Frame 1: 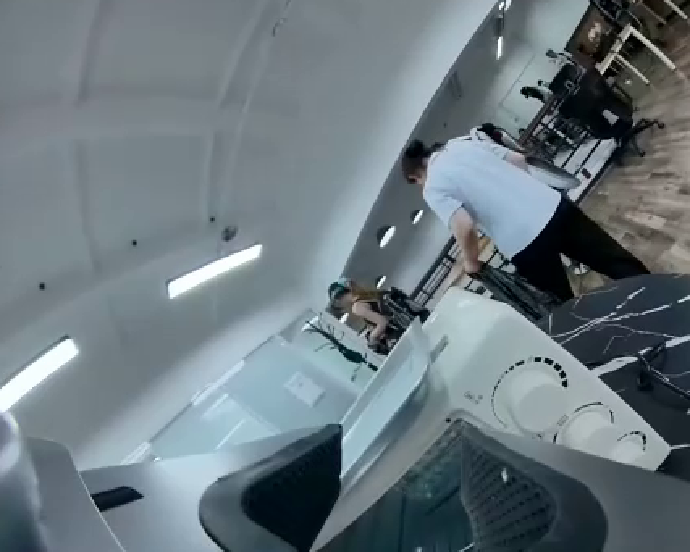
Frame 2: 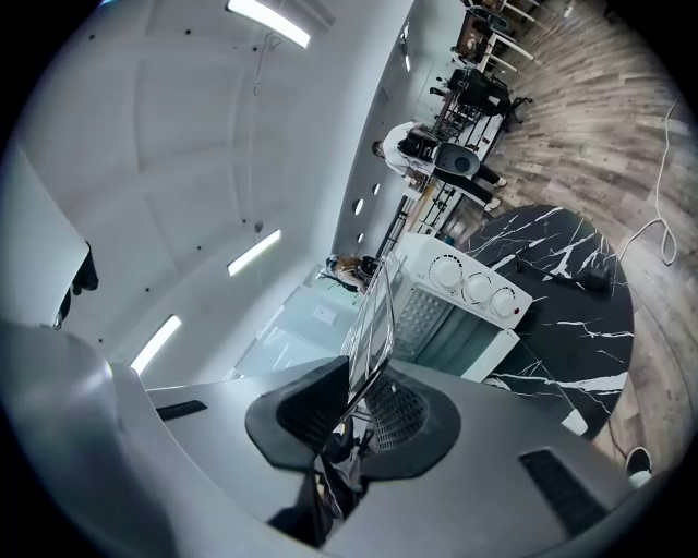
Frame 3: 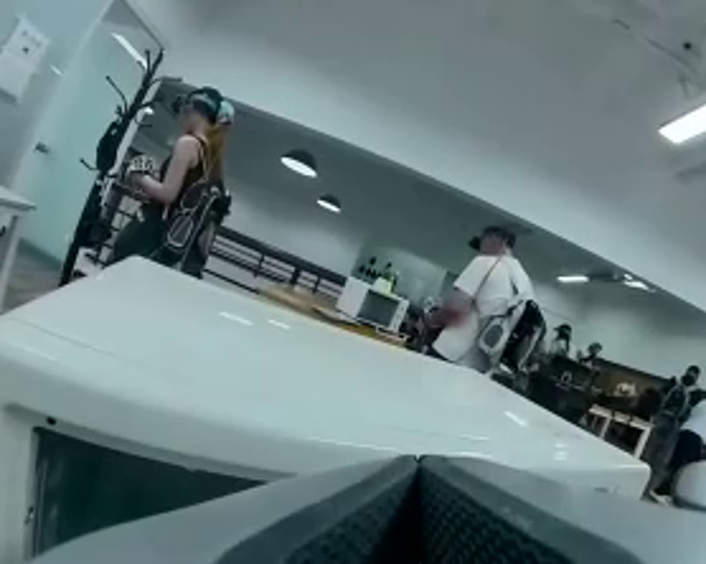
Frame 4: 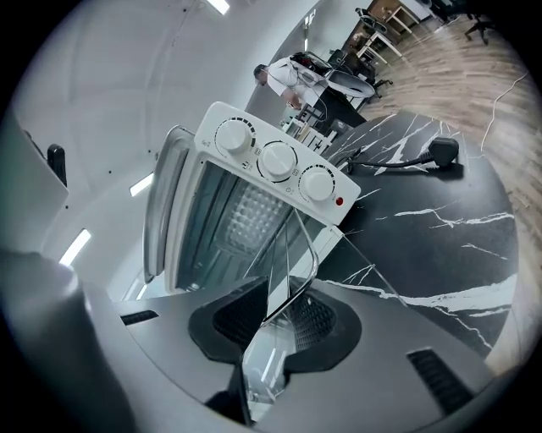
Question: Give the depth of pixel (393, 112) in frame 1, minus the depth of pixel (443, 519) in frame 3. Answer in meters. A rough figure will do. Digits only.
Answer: 2.6

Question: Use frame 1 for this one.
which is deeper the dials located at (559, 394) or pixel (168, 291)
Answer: pixel (168, 291)

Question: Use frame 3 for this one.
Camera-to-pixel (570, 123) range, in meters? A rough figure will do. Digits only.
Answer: 3.1

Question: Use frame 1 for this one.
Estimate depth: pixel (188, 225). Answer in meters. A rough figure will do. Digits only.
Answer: 3.0

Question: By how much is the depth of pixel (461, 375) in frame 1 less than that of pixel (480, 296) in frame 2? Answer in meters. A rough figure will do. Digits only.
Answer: 0.1

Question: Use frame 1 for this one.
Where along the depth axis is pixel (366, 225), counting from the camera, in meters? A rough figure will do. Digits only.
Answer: 3.5

